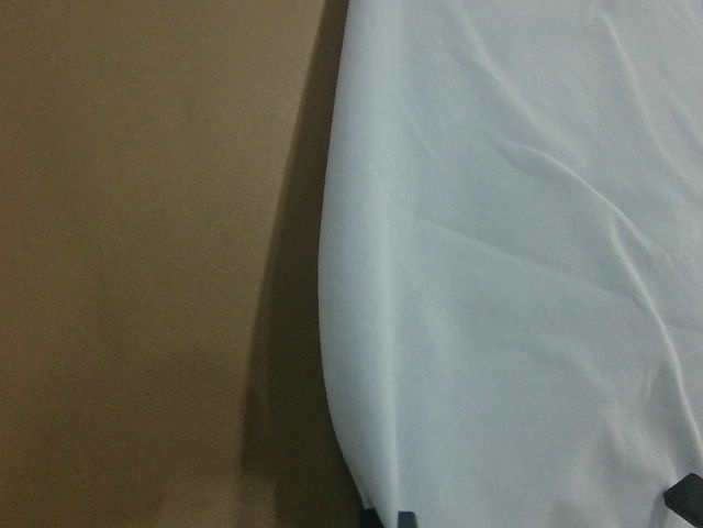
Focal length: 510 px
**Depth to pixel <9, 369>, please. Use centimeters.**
About 12.8 centimeters.

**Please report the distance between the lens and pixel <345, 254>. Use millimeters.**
About 181 millimeters.

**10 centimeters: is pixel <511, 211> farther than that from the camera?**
Yes.

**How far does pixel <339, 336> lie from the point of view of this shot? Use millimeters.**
About 173 millimeters.

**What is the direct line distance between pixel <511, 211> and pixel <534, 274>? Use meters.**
About 0.032 meters.

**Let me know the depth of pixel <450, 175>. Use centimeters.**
About 22.2 centimeters.

